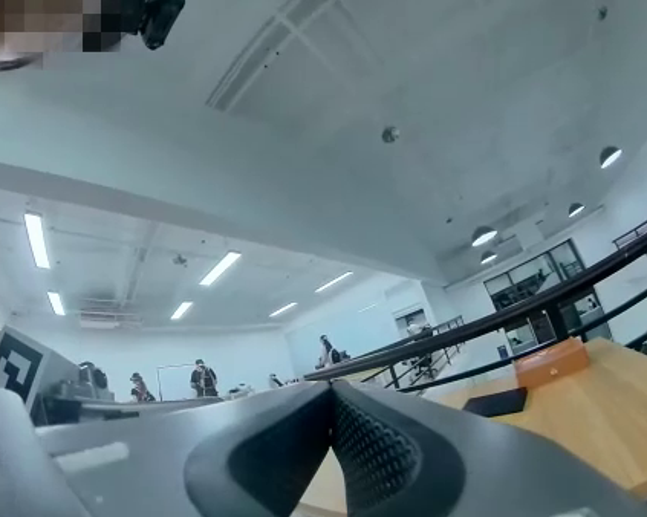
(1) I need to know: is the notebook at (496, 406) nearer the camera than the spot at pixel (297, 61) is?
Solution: Yes.
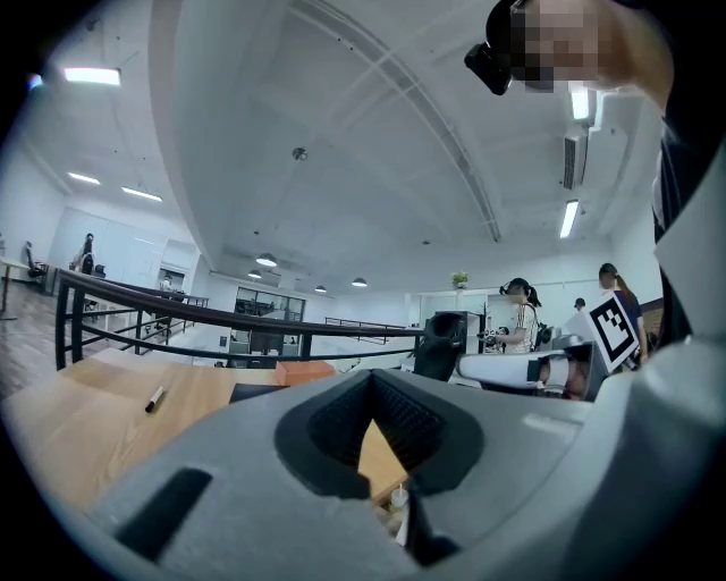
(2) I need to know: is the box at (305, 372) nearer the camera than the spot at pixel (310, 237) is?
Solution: Yes.
